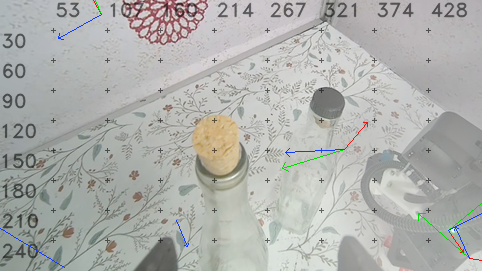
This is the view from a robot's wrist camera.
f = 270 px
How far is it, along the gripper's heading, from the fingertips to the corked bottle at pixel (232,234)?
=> 6.2 centimeters
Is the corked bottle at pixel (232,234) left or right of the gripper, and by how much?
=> Left: 2.0 centimeters
